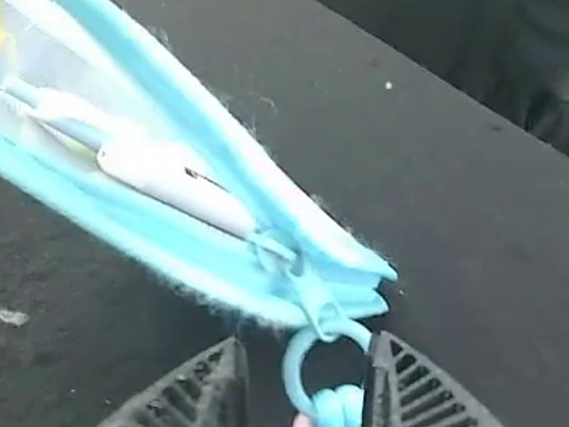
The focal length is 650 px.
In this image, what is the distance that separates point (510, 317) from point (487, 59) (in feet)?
1.492

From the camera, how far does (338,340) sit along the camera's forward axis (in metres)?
0.274

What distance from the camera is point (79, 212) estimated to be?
0.145 m

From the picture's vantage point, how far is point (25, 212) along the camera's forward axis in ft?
0.966

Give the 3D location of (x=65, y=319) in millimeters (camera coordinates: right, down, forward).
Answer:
(-87, 42, 260)

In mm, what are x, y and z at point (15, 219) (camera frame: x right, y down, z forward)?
(-118, 3, 290)

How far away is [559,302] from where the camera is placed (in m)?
0.330

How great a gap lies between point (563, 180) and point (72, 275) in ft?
0.975

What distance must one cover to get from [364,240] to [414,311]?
0.151 feet

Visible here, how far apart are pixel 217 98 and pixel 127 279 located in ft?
0.476

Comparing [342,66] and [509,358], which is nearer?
[509,358]

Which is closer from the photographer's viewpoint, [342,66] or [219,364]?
[219,364]

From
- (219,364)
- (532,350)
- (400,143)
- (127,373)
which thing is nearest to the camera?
(219,364)

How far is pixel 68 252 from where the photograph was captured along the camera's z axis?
0.284m

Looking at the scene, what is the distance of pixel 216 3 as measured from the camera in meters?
0.458

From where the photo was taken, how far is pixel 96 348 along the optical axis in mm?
255

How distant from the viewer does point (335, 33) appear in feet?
1.535
